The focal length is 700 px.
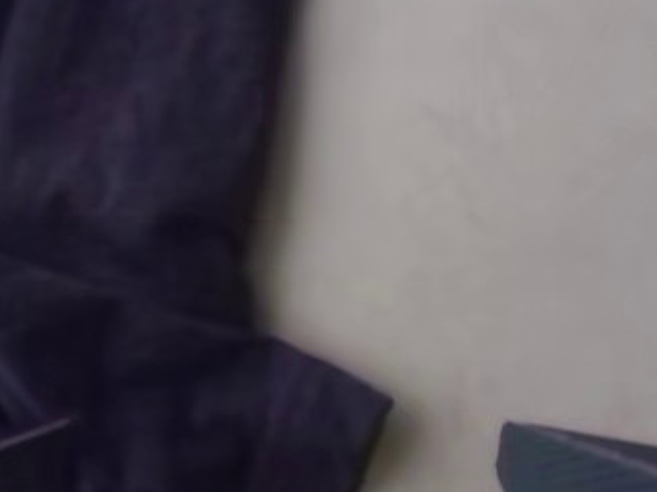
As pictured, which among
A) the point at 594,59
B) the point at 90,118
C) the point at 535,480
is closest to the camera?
the point at 535,480

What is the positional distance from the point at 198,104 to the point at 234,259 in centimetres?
4.5

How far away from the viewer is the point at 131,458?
0.19 meters

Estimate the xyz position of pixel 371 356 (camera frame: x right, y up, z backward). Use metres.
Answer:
(0.012, -0.030, -0.186)

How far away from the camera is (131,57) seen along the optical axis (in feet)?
0.66

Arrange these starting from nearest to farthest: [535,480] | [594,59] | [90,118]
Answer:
[535,480] < [594,59] < [90,118]

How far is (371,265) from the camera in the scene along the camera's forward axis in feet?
0.61

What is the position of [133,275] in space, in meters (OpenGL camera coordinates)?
(-0.055, -0.008, -0.194)

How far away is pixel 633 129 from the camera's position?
0.544 ft

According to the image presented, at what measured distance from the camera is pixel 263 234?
19.5 centimetres

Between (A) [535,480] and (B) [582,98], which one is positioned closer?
(A) [535,480]

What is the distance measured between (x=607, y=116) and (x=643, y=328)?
5.4 centimetres

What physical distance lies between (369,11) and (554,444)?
0.445ft

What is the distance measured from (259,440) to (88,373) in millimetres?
53

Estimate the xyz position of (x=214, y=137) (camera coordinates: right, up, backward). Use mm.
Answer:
(-32, 30, -192)

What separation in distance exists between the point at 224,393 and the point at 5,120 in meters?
0.11

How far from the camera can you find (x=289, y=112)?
0.636 feet

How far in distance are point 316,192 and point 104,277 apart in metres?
0.07

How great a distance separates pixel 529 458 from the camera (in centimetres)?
9.8

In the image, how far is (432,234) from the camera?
0.595ft

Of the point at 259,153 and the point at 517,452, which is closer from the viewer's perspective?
the point at 517,452

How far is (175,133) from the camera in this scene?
0.20m

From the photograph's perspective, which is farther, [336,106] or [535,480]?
[336,106]
